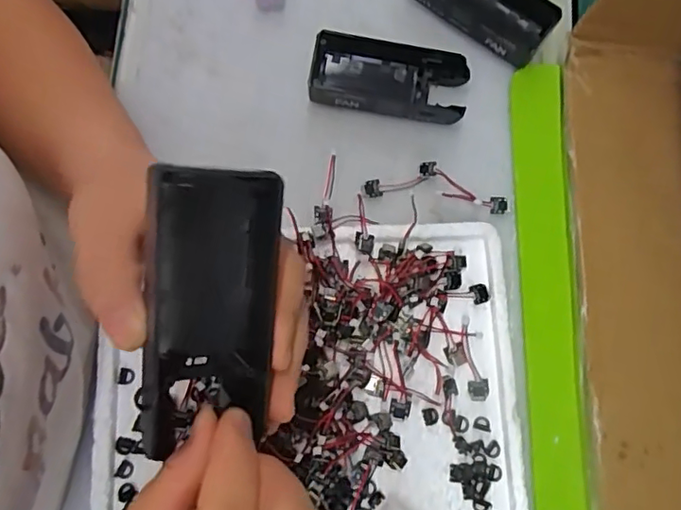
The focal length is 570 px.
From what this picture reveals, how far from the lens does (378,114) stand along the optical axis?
0.406m

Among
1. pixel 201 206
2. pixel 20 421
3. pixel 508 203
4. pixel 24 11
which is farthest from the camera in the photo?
pixel 508 203

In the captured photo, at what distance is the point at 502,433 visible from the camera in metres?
0.348

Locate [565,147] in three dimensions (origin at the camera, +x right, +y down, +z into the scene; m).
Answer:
(0.154, -0.074, 0.388)

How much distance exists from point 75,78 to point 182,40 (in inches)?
4.84

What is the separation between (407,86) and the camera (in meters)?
0.411

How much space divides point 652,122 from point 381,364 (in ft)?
0.821

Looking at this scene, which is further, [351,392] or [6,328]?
[351,392]

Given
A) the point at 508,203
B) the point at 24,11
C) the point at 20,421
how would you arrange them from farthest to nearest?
the point at 508,203, the point at 24,11, the point at 20,421

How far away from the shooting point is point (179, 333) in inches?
8.87

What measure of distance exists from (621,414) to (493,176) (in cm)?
17.6

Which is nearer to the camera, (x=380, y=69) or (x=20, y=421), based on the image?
(x=20, y=421)

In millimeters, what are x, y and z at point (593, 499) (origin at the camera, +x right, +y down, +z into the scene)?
(153, 148, 343)

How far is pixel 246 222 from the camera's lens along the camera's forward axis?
0.733 feet

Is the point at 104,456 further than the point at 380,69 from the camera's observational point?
No

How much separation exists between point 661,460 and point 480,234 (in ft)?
0.585

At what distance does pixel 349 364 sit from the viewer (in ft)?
1.153

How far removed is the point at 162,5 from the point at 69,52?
4.62 inches

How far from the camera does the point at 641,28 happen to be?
385 millimetres

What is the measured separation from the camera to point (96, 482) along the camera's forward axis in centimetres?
32.8

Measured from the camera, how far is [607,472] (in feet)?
1.124

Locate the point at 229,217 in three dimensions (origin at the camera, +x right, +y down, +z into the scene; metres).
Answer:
(-0.044, -0.015, 0.222)

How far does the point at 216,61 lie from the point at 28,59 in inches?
5.27
